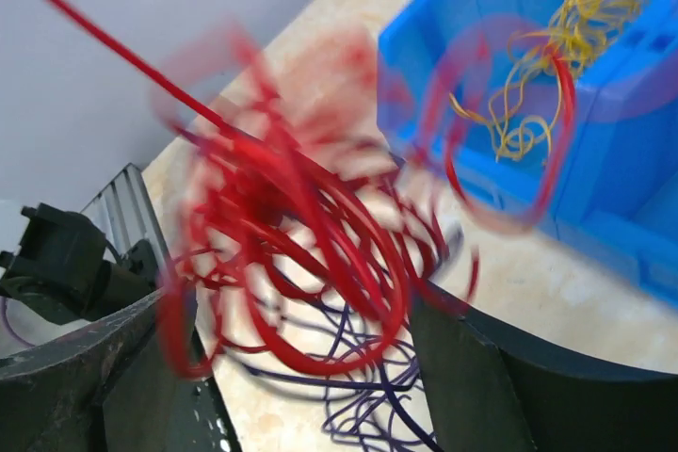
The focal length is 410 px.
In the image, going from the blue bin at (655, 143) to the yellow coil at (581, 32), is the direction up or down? up
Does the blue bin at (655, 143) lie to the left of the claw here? no
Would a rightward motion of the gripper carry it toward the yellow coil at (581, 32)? yes
